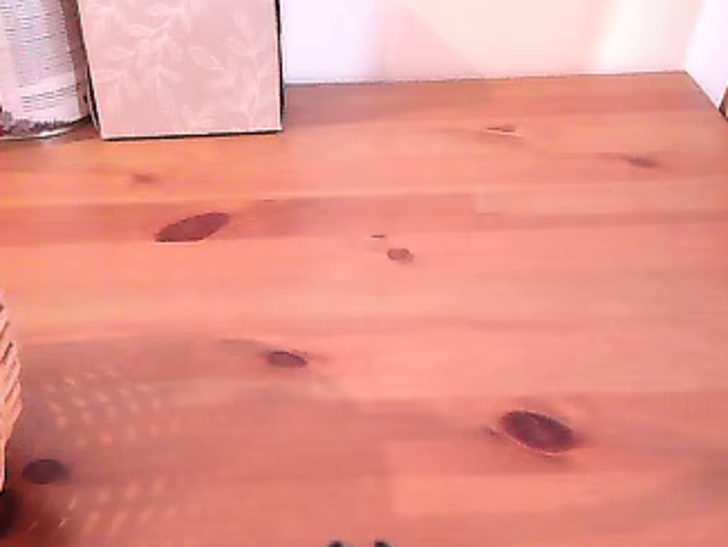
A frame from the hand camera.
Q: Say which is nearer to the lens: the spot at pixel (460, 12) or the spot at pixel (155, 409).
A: The spot at pixel (155, 409) is in front.
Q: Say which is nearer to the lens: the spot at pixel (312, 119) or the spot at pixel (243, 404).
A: The spot at pixel (243, 404) is in front.
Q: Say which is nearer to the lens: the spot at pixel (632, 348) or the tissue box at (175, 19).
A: The spot at pixel (632, 348) is in front.
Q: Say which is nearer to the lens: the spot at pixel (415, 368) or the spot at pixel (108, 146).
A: The spot at pixel (415, 368) is in front.
